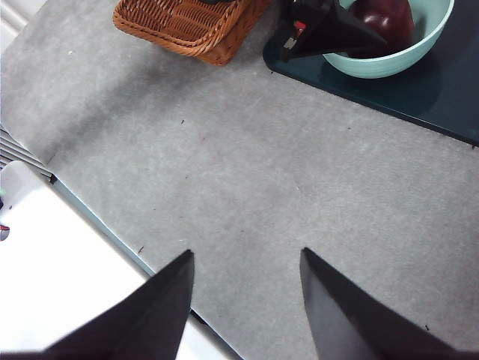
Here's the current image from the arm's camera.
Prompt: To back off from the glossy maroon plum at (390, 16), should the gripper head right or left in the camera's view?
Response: Left

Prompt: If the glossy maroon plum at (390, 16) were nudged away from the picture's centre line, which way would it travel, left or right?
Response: Right

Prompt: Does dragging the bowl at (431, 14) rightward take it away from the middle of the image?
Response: Yes

